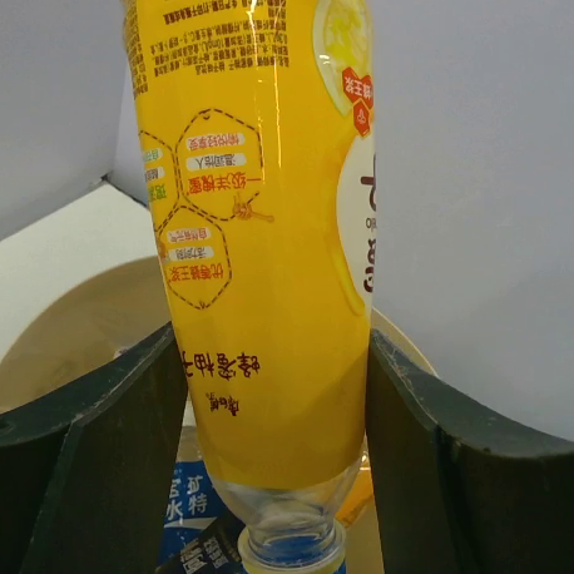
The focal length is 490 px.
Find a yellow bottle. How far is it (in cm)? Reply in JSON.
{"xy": [252, 80], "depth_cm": 9.6}
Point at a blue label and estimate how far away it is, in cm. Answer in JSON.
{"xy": [194, 501], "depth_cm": 32.9}
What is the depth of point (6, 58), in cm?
43.9
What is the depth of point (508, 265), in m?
0.507
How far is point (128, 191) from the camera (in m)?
0.692
